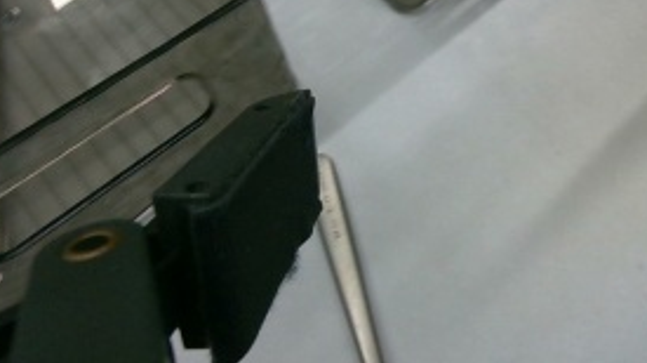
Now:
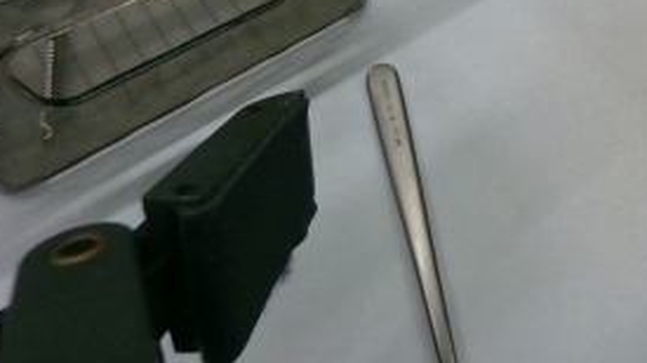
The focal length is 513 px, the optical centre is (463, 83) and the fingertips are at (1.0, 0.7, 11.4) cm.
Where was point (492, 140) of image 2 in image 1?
[428, 216]
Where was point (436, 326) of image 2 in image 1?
out of view
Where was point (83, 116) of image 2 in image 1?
[29, 257]
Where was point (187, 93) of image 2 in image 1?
[133, 211]
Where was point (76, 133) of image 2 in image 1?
[26, 267]
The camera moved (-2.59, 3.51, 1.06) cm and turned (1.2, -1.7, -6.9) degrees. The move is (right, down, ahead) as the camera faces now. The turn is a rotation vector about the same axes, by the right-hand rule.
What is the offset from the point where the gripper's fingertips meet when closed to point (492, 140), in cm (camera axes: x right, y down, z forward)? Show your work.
Match in image 1: (428, 216)
Lens distortion: small
Corrected for the turn = (428, 216) rotated by (-1.2, 1.7, 6.9) degrees = (427, 223)
Parallax in y = 223 - 140 = 83 px
Pixels from centre = 223 - 83 = 140 px
Depth = (focal length * move down - pixels from centre * move ahead) / parallax = (513 * 3.51 - 140 * 1.06) / 83 = (1800.63 - 148.4) / 83 = 1652.23 / 83 = 19.9 cm
Right of the camera = (x - centre x) * depth / focal length = (492 - 463) * 19.9 / 513 = 1.1 cm
Down from the camera = (y - centre y) * depth / focal length = (140 - 83) * 19.9 / 513 = 2.2 cm
Offset = (right, down, depth) - fingertips = (1.1, 2.2, 19.9) - (1.0, 0.7, 11.4) = (0.1, 1.5, 8.5) cm
Between the fingers? no
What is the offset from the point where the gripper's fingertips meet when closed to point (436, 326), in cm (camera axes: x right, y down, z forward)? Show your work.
Match in image 1: out of view, so can't triangulate
Estimated depth ~ 16.1 cm
Right of the camera = (x - centre x) * depth / focal length = (436 - 463) * 16.1 / 513 = -0.8 cm
Down from the camera = (y - centre y) * depth / focal length = (326 - 83) * 16.1 / 513 = 7.6 cm
Offset = (right, down, depth) - fingertips = (-0.8, 7.6, 16.1) - (1.0, 0.7, 11.4) = (-1.8, 6.9, 4.7) cm
Between the fingers? no
